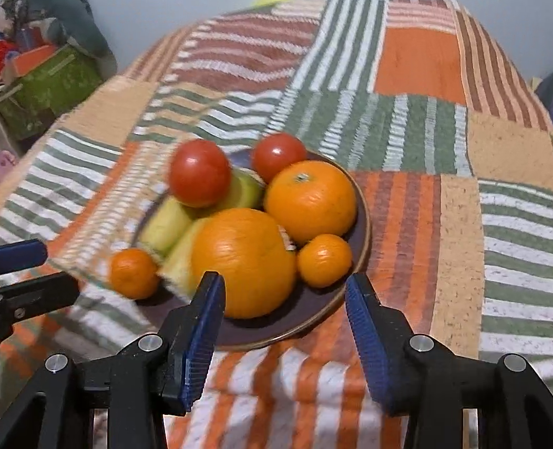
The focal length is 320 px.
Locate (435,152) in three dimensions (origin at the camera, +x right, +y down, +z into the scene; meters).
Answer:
(0.162, -0.071, 0.297)

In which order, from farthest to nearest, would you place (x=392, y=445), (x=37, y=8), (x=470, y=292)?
(x=37, y=8), (x=470, y=292), (x=392, y=445)

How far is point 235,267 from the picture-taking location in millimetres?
176

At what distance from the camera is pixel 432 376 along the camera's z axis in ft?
0.210

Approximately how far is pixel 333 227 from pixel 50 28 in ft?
5.318

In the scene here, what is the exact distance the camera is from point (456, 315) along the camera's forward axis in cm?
17.6

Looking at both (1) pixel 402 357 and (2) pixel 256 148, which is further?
(2) pixel 256 148

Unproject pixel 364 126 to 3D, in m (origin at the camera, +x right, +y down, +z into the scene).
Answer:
(0.091, -0.101, 0.318)

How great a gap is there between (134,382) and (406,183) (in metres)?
0.253

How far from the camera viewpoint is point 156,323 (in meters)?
0.208

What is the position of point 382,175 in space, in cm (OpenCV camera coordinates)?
(9.4, -4.3, 27.6)

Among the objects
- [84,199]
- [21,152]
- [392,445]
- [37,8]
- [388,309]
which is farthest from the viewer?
[21,152]

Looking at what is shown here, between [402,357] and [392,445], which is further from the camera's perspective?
[392,445]

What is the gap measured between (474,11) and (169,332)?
137.0 cm

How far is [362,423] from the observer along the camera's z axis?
15.3cm

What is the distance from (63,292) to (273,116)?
0.292 meters

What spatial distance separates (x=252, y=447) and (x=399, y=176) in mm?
237

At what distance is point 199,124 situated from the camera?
357 mm

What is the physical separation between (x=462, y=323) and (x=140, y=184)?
11.90 inches

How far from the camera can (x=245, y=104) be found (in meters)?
0.386

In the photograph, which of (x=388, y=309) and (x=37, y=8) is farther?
(x=37, y=8)

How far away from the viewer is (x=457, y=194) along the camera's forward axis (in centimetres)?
23.8

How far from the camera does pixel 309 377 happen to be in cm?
15.4
